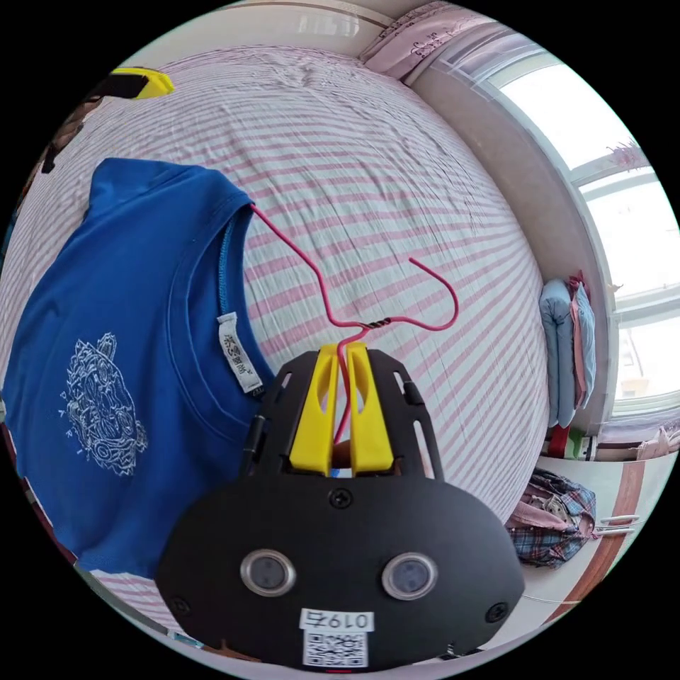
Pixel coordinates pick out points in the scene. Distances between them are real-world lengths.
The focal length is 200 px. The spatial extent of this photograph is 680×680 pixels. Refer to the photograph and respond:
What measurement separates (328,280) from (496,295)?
37.3 centimetres

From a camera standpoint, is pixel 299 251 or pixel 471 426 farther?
pixel 471 426

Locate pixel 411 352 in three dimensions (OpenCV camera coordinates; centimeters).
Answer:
(8.2, 1.0, 22.4)

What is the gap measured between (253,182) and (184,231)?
0.340 ft

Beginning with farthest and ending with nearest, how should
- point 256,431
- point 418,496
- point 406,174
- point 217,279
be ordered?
1. point 406,174
2. point 217,279
3. point 256,431
4. point 418,496

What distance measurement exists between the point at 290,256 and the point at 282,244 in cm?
1.6

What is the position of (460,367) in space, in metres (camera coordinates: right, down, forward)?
(0.179, 0.034, 0.264)

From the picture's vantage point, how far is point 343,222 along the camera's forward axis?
0.207 metres

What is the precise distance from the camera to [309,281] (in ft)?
0.603

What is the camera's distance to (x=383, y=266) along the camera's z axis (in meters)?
0.220

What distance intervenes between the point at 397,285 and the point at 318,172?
18.6cm

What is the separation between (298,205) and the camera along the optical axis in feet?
0.616

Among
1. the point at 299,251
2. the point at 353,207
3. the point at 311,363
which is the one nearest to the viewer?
the point at 311,363

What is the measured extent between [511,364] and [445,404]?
259 mm

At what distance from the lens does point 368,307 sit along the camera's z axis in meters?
0.207

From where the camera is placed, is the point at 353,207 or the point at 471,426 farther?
the point at 471,426

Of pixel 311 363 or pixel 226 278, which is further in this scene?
pixel 226 278

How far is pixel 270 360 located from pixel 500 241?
2.072 feet

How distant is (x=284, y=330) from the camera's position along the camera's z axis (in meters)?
0.170

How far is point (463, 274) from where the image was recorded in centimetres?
29.0

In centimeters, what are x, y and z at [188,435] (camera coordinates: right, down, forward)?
(-12.7, 7.5, 12.4)

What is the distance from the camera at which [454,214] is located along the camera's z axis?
30.8cm

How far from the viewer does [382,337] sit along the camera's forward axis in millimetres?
210
